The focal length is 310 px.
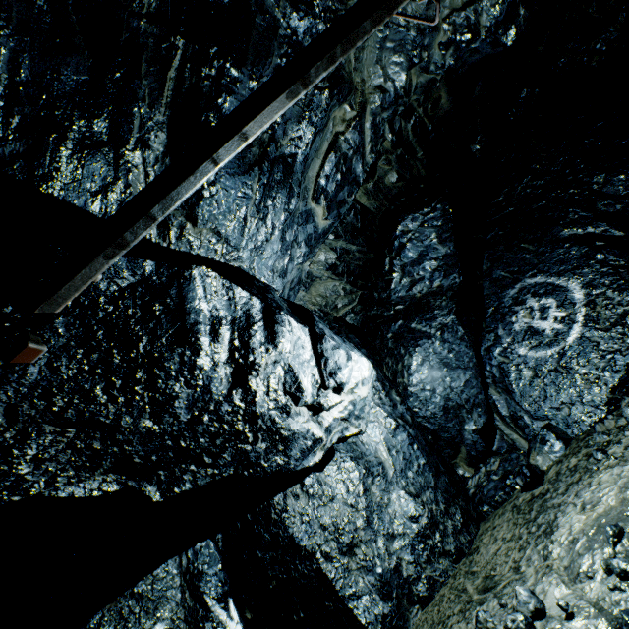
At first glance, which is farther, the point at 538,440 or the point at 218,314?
the point at 538,440

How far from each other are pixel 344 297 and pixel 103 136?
6.45 metres

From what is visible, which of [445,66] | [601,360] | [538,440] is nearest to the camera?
[445,66]

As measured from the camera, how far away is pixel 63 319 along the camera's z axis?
2.00 meters

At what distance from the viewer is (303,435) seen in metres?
3.86

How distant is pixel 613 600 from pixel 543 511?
80.9 inches

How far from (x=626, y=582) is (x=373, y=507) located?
141 inches

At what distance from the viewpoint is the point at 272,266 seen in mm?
5023

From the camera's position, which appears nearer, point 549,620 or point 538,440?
point 549,620

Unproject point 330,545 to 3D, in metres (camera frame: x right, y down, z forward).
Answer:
(0.27, 3.84, 5.22)

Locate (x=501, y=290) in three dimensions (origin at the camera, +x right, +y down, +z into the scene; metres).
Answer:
(4.61, -0.59, 7.74)

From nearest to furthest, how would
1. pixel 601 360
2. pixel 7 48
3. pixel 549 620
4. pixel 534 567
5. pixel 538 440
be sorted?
pixel 7 48, pixel 549 620, pixel 534 567, pixel 601 360, pixel 538 440

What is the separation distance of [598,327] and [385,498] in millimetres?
5211

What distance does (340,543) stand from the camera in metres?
5.24

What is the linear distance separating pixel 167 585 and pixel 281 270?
16.5ft

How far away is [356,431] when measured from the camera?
497 cm

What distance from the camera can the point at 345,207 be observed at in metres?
6.12

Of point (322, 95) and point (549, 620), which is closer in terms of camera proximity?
point (549, 620)

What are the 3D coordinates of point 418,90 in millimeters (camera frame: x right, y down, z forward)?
(1848, -3985, 5605)

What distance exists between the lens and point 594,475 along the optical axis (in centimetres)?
451

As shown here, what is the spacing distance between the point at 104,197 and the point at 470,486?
8.58 meters

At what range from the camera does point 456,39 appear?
442cm

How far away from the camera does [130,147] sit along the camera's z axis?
292 cm
